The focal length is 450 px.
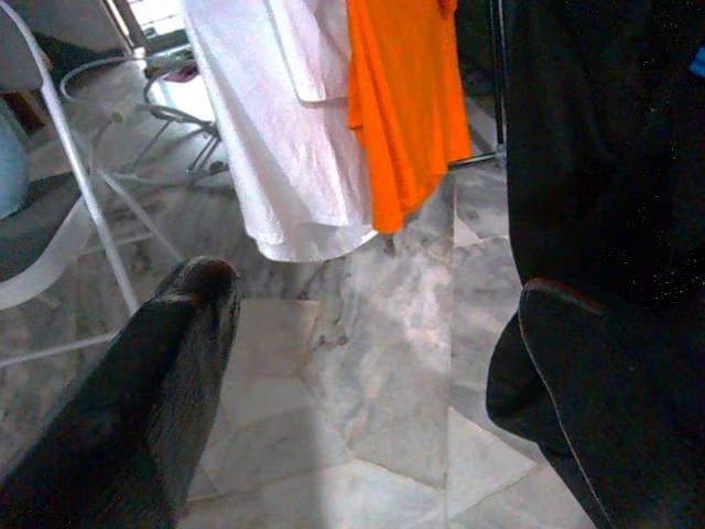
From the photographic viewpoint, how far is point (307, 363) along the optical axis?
3.047ft

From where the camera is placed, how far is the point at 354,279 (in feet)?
3.53

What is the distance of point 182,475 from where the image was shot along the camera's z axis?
0.07 meters

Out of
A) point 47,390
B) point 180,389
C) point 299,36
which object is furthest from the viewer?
point 47,390

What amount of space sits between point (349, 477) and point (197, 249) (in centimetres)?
77.7

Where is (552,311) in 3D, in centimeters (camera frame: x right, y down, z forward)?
(3.9, 1.0, 8.8)

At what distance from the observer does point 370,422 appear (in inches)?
32.34

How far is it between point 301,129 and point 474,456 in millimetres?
613

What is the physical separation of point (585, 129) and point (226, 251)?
1.09m

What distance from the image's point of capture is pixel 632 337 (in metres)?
0.07

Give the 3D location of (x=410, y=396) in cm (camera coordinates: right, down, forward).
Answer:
(10.2, 25.2, 84.5)

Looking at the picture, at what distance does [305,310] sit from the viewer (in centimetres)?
102.8

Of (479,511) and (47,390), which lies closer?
(479,511)

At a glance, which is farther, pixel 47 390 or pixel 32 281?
pixel 47 390

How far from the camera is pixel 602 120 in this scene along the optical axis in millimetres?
246

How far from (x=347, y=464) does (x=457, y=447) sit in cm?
19.2

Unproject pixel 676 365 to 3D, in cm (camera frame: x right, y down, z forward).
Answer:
(4.4, 1.4, 6.1)

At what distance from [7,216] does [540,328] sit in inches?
39.06

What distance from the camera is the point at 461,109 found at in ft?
2.75

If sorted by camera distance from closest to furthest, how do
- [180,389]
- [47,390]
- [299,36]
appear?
[180,389]
[299,36]
[47,390]

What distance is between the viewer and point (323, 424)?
0.83m

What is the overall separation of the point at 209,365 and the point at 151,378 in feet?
0.06

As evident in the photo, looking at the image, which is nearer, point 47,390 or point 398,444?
point 398,444
